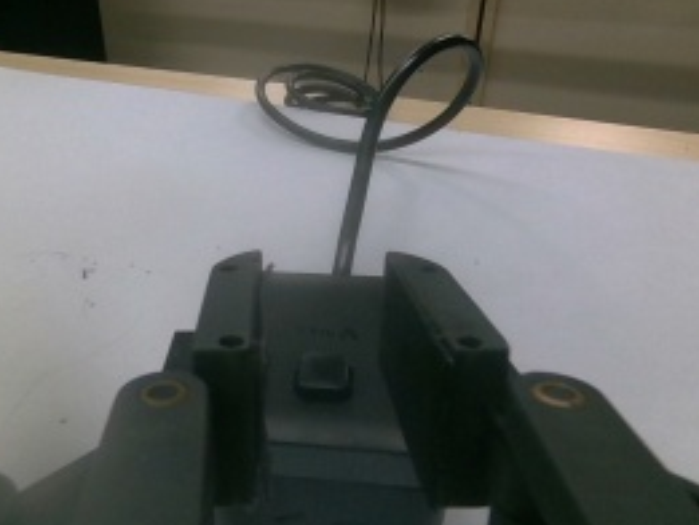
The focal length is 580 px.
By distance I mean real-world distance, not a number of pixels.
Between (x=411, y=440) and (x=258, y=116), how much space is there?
0.354 metres

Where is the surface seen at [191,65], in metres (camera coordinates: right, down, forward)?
(-0.436, -0.544, 1.564)

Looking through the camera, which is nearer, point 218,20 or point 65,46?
point 65,46

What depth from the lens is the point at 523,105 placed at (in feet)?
4.793

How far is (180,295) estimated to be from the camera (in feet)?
0.803

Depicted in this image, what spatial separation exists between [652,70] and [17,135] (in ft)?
4.393

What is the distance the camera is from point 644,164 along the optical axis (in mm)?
364

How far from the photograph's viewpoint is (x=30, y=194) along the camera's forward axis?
31.2 centimetres

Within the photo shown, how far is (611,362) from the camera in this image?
22.8 cm

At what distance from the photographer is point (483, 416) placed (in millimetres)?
77

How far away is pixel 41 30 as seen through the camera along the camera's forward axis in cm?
111.2

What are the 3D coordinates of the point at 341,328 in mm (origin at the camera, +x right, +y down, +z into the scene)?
(-2, 16, 145)

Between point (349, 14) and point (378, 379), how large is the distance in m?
1.413

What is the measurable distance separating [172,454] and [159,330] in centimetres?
17.6

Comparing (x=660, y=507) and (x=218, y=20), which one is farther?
(x=218, y=20)

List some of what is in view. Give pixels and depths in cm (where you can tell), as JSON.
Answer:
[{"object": "cable", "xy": [362, 196]}, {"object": "adapter", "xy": [322, 346], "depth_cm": 13.0}]

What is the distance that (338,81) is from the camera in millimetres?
462

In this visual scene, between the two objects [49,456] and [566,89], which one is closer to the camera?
[49,456]
